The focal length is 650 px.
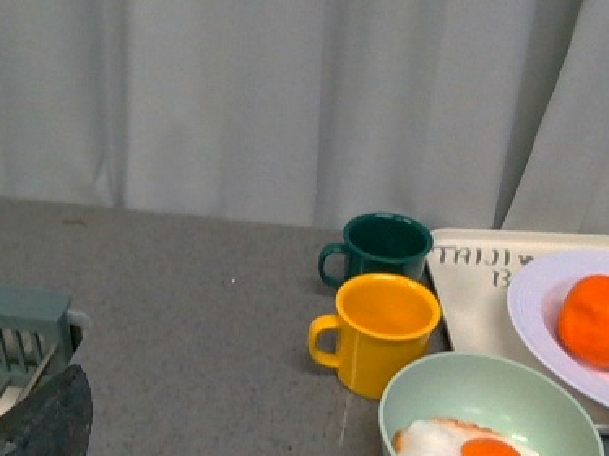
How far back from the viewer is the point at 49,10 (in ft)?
1.994

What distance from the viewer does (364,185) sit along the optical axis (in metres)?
0.680

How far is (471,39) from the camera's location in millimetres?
590

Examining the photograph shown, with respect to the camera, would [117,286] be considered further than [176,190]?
No

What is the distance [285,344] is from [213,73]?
27.2cm

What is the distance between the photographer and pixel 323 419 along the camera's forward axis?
0.460 m

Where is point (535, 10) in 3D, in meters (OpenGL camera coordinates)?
(0.204, 0.192, -0.588)

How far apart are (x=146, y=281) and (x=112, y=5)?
0.857 feet

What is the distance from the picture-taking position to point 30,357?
1.845 ft

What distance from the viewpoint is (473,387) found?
0.444 m

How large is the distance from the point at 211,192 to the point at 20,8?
24.9 cm

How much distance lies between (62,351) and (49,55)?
286 millimetres

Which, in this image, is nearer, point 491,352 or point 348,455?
point 348,455

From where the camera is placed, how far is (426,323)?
1.536 feet

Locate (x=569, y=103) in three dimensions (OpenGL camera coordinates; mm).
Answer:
(246, 115, -611)

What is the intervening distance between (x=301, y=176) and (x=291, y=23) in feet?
0.502

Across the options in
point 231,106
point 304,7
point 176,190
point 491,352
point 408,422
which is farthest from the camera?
point 176,190

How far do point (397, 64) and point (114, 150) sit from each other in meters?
0.308

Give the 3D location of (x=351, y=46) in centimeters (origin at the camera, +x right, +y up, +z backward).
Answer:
(4.4, 16.9, -61.7)

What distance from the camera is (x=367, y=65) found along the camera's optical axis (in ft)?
2.034

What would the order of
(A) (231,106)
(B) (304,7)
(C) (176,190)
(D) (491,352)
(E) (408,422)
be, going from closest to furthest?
(E) (408,422) < (D) (491,352) < (B) (304,7) < (A) (231,106) < (C) (176,190)

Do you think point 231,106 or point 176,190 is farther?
point 176,190

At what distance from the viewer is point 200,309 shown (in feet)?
1.860
